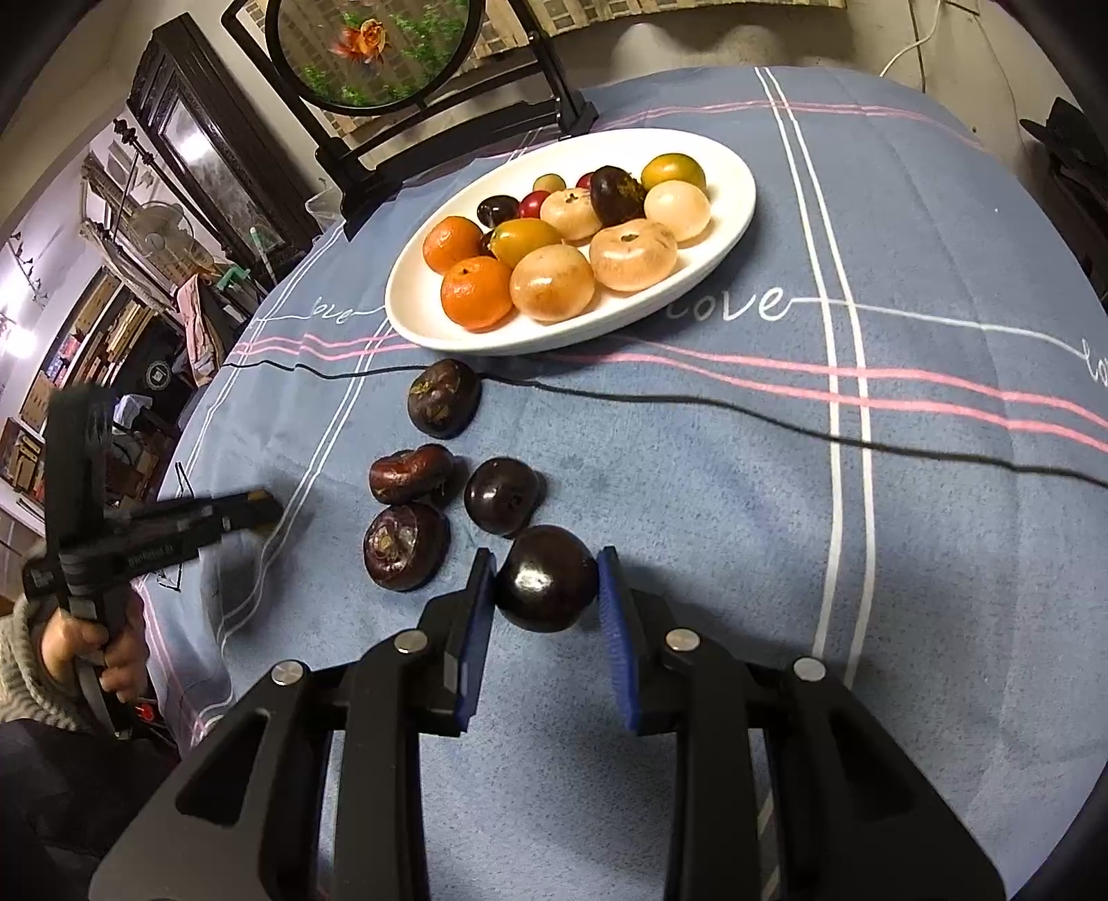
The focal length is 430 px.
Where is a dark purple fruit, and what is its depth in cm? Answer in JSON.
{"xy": [548, 583], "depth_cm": 11.1}
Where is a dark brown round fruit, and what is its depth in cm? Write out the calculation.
Pixel: (444, 396)
Opposite edges: (420, 429), (469, 367)
Span in the image = √((469 - 420)² + (429 - 367)²) = 79 px
True span ≈ 4.2 cm
Depth = focal length · true span / span in the image = 430 · 4.2 / 79 = 22.9 cm
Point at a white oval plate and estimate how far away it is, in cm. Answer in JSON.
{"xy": [413, 308], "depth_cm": 26.6}
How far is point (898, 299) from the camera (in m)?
0.141
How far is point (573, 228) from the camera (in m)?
0.239
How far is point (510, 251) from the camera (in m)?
0.227
